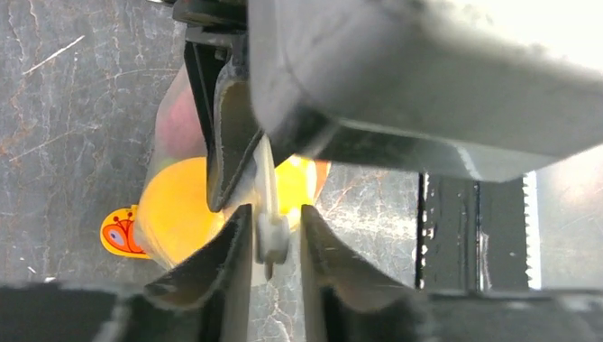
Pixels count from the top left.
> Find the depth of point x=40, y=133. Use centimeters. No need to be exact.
Close to 35 cm.
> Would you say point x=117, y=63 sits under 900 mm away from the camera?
Yes.
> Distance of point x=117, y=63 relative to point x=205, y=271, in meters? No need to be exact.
About 0.37 m, straight-line.
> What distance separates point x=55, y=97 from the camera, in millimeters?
Depth: 365 mm.
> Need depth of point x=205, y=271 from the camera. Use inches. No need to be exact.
About 3 in.
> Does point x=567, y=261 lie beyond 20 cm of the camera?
Yes.
